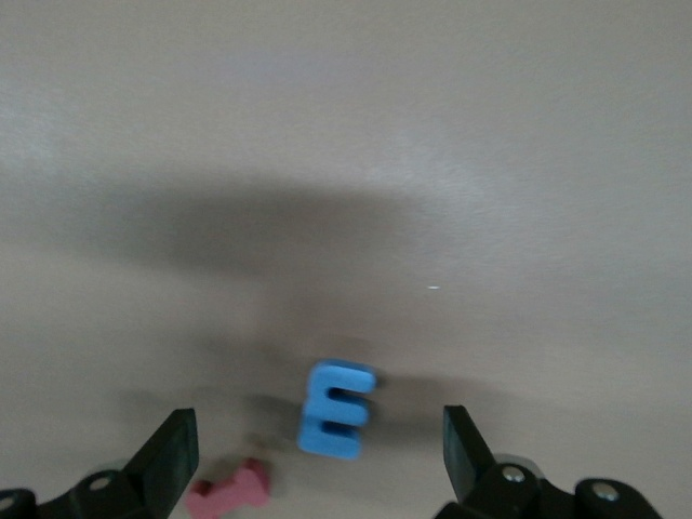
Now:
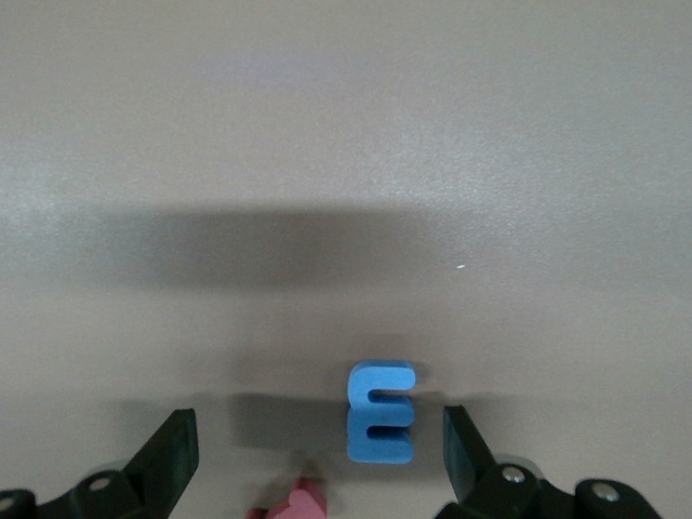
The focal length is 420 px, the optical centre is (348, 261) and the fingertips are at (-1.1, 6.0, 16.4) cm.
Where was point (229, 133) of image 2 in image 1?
[239, 121]
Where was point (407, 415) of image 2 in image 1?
[359, 416]
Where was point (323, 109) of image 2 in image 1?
[332, 116]
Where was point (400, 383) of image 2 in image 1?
[358, 385]
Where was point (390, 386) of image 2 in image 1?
[349, 387]
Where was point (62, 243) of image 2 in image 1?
[53, 196]
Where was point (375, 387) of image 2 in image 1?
[334, 385]
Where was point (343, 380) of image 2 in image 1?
[304, 373]
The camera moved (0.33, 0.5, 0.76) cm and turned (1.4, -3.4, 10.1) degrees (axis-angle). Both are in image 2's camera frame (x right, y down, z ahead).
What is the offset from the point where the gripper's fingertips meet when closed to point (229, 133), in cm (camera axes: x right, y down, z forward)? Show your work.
Same point in image 1: (239, 121)
Lens distortion: small
With the camera's turn undone = (239, 121) rotated by (-1.4, 3.4, -10.1) degrees = (244, 153)
Shift in y = 153 − 133 = 20 px
Pixels from centre = 153 − 261 = -108 px
Depth = (focal length × move down − pixels from centre × move ahead) ÷ shift = (420 × 0.5 − (-108) × 0.76) ÷ 20 = (210 − (-82.08)) ÷ 20 = 292.08 ÷ 20 = 14.6 cm
Right of the camera = (x − centre x) × depth ÷ focal length = (229 − 348) × 14.6 ÷ 420 = -4.1 cm
Down from the camera = (y − centre y) × depth ÷ focal length = (133 − 261) × 14.6 ÷ 420 = -4.4 cm
From the fingertips = (right, down, depth) − fingertips = (-4.1, -4.4, 14.6) − (-1.1, 6.0, 16.4) = (-3.0, -10.4, -1.8) cm
Would closing now pinch that exact spot? no
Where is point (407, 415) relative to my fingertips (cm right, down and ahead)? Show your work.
Same point in image 1: (359, 416)
Lens distortion: small
With the camera's turn undone = (359, 416) rotated by (-1.4, 3.4, -10.1) degrees = (412, 422)
Shift in y = 422 − 415 = 7 px, too small to triangulate
Depth ≈ 14.9 cm
Right of the camera = (x − centre x) × depth ÷ focal length = (407 − 348) × 14.9 ÷ 420 = 2.1 cm
Down from the camera = (y − centre y) × depth ÷ focal length = (415 − 261) × 14.9 ÷ 420 = 5.5 cm
From the fingertips = (right, down, depth) − fingertips = (2.1, 5.5, 14.9) − (-1.1, 6.0, 16.4) = (3.2, -0.5, -1.5) cm
Would closing now pinch that exact spot? maybe
